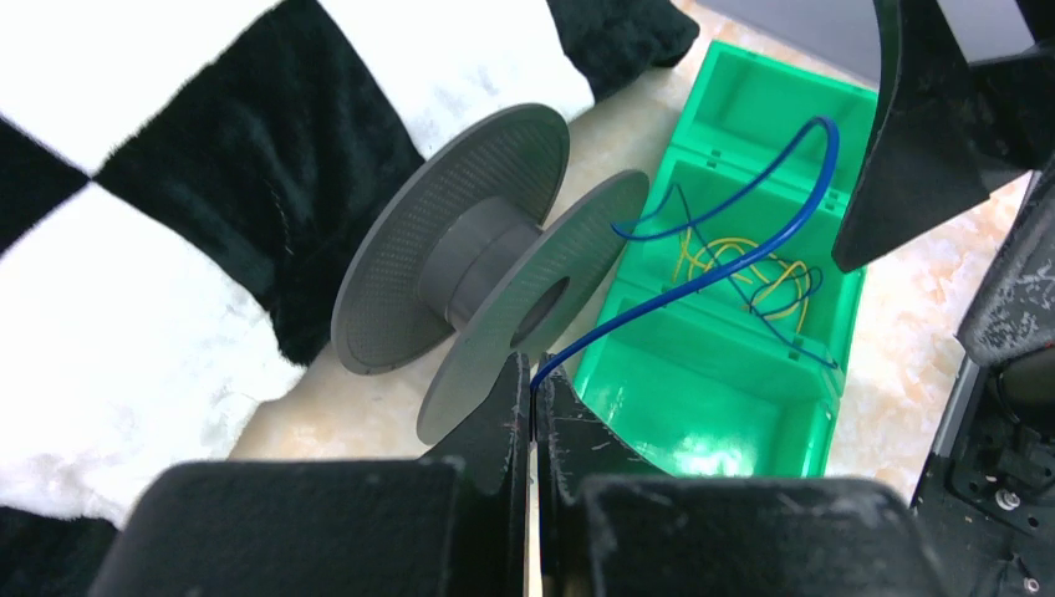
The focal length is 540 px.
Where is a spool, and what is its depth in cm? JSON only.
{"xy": [459, 268], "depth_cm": 29.9}
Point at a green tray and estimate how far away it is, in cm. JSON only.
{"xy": [708, 394], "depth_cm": 40.5}
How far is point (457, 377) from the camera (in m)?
0.259
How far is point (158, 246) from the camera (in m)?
0.264
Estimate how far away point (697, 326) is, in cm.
34.8
